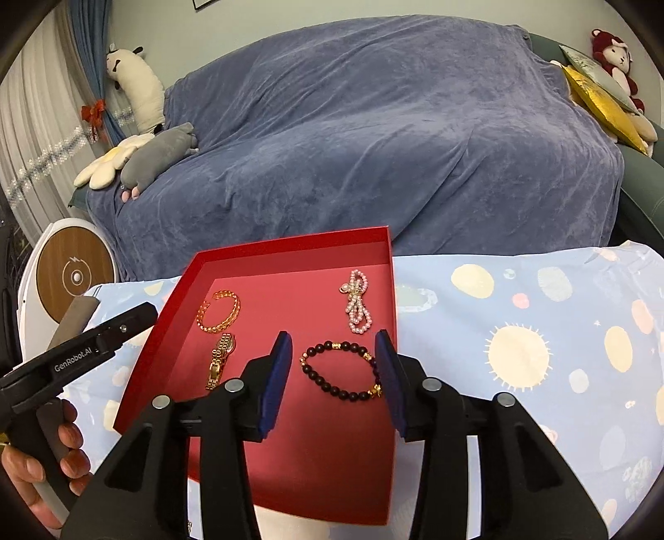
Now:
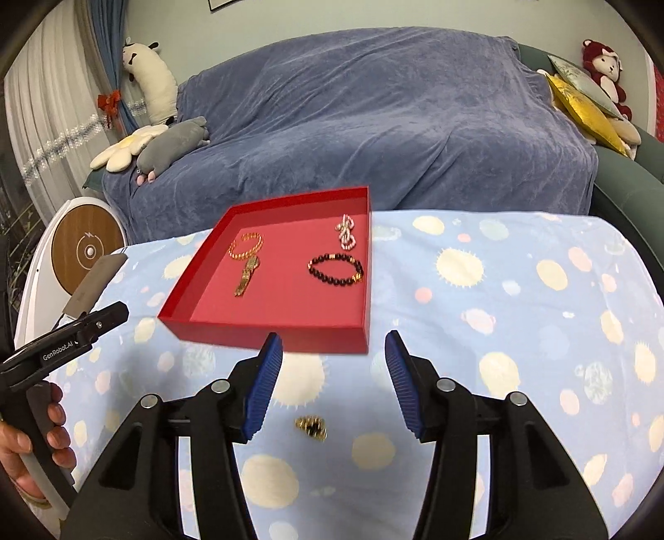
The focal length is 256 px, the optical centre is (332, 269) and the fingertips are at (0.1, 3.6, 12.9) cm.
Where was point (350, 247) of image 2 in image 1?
[364, 330]
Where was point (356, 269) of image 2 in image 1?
[373, 372]
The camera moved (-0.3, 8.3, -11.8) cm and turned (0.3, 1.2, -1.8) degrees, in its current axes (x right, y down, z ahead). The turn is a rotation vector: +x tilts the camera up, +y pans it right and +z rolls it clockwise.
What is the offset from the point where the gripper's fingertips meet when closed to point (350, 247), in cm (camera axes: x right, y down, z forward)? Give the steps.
Same point in image 1: (364, 330)
Lens distortion: small
Without the rotation = (364, 330) rotated by (-0.3, -1.2, 1.8) degrees = (357, 332)
Shift in y = 332 - 247 = 85 px
Pixels from centre = 332 - 269 = 63 px
Depth = (focal length × move down - pixels from centre × move ahead) / shift = (256 × 8.3 - 63 × (-11.8)) / 85 = (2124.8 - (-743.4)) / 85 = 2868.2 / 85 = 33.7 cm
Right of the camera = (x - centre x) × depth / focal length = (350 - 332) × 33.7 / 256 = 2.4 cm
Down from the camera = (y - centre y) × depth / focal length = (247 - 269) × 33.7 / 256 = -2.9 cm
Offset = (right, down, depth) - fingertips = (2.4, -2.9, 33.7) - (0.1, 3.6, 12.9) = (2.3, -6.5, 20.8) cm
Between the fingers? no
